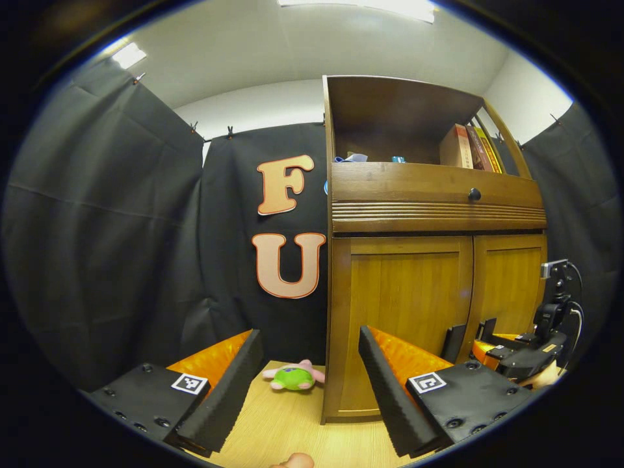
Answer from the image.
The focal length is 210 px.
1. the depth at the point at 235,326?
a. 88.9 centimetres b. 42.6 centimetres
a.
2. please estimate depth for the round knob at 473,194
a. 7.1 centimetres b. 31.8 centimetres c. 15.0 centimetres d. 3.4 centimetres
b.
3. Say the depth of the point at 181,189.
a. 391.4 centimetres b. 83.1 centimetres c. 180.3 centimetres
b.
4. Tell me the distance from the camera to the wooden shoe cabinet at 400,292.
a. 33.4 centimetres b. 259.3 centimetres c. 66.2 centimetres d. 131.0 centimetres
a.
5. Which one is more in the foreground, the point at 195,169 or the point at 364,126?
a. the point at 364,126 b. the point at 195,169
a.
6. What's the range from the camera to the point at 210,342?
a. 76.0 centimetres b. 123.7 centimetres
a.
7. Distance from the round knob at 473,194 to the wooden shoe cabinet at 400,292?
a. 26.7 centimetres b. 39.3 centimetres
a.
